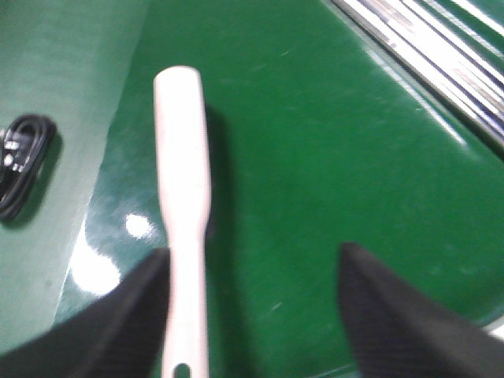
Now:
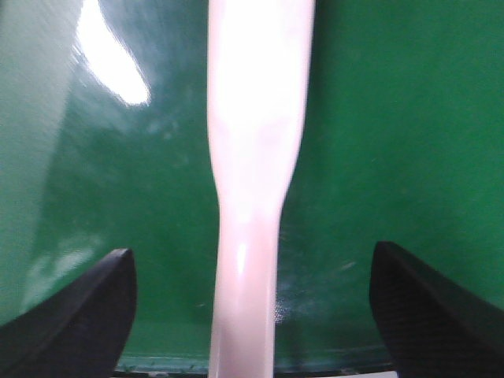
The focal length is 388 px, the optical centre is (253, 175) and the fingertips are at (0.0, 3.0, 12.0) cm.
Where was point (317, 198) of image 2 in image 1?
[244, 259]
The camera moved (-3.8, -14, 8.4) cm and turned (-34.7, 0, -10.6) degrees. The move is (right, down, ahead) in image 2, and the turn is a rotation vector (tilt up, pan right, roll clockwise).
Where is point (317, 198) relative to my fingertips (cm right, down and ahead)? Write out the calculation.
In image 1: (244, 259)
Lens distortion: small
With the camera's turn undone = (244, 259) rotated by (34.7, 0, 10.6) degrees = (251, 12)
Parallax in y = 12 - 198 = -186 px
Pixels from centre = 12 - 175 = -163 px
Depth = (focal length × move down - pixels from centre × move ahead) / parallax = (388 × (-14) - (-163) × 8.4) / (-186) = (-5432 - (-1369.2)) / (-186) = -4062.8 / (-186) = 21.8 cm
Right of the camera = (x - centre x) × depth / focal length = (317 - 253) × 21.8 / 388 = 3.6 cm
Down from the camera = (y - centre y) × depth / focal length = (198 - 175) × 21.8 / 388 = 1.3 cm
From the fingertips = (right, down, depth) - fingertips = (3.6, 1.3, 21.8) - (0.0, 3.0, 12.0) = (3.6, -1.7, 9.8) cm
Is that point where the fingertips would close? no
